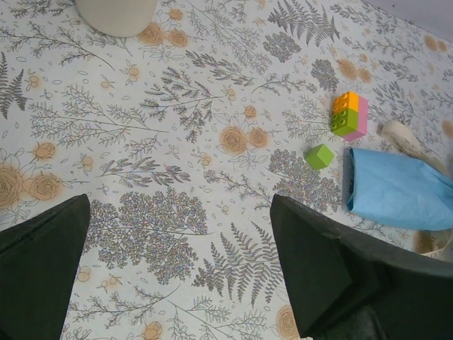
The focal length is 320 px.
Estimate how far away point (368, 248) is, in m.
0.084
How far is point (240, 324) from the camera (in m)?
0.371
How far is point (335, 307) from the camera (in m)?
0.087
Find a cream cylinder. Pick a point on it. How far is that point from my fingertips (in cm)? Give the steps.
Where the fingertips would meet: at (179, 203), depth ≈ 14.9 cm
Cream cylinder: at (117, 1), depth ≈ 35.0 cm
Forward = object depth − fingertip depth = 35.0 − 14.9 = 20.1 cm
Right of the fingertips ≈ -7.0 cm
Down from the fingertips ≈ -19.4 cm
Total distance = √(forward² + right² + down²) = √(20.1² + (-7.0)² + (-19.4)²) = 28.8 cm
